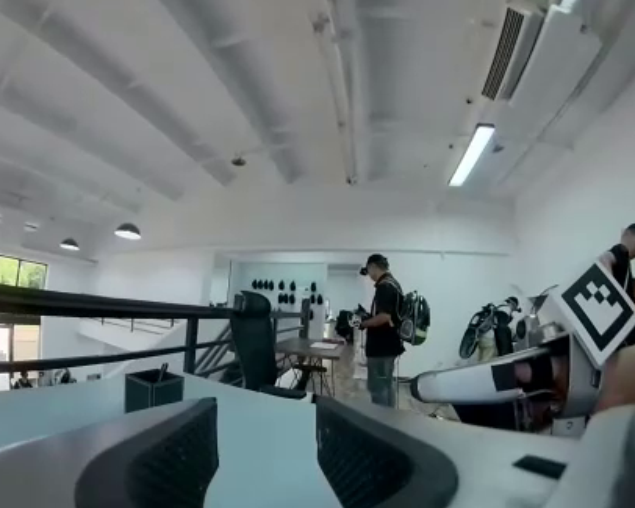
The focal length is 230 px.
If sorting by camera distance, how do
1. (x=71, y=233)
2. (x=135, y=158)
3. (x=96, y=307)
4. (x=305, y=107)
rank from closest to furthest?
1. (x=96, y=307)
2. (x=305, y=107)
3. (x=135, y=158)
4. (x=71, y=233)

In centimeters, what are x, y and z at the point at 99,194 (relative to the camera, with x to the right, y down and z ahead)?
(-490.0, -156.3, 403.0)

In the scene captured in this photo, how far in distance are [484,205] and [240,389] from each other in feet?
16.776

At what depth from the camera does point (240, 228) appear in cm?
492.7

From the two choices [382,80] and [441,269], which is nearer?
[382,80]

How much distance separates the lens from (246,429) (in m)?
0.434

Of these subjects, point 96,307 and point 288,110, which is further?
point 288,110

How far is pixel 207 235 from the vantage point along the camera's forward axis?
501.7 centimetres

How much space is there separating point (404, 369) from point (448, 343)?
874 millimetres

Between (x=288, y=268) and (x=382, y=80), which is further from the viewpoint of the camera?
(x=288, y=268)

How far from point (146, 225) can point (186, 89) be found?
4229mm

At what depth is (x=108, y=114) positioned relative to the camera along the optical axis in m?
2.614

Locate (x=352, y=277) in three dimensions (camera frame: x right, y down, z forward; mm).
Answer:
(932, 607, 6259)

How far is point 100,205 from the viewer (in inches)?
177.24

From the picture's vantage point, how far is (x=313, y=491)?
0.856 feet

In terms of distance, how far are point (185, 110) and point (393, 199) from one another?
12.701 ft

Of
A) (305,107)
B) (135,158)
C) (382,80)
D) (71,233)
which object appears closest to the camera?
(382,80)

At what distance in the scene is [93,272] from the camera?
17.199 feet

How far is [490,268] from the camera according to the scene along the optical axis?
12.833 ft

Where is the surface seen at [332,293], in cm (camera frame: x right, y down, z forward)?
(40.4, 102.3, 621.3)

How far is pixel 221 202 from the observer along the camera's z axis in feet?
16.985

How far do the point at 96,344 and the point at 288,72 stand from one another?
8883 millimetres

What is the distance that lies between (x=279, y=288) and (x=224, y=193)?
2.830 m
